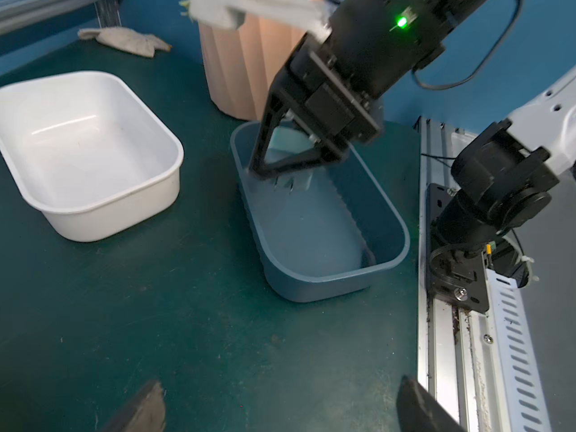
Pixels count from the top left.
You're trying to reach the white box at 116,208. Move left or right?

left

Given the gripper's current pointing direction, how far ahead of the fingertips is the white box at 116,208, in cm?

20.9 cm

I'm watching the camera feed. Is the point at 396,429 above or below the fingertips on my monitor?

below

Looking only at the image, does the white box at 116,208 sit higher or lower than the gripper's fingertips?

higher

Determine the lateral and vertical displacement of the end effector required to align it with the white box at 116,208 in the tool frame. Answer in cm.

left by 16.7 cm; down by 5.4 cm

